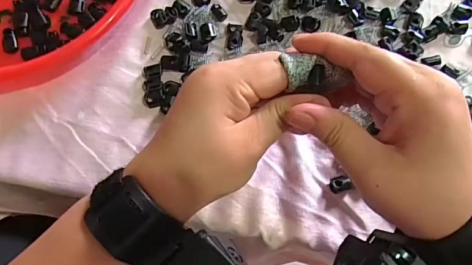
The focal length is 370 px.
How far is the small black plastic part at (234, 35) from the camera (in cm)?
32.1
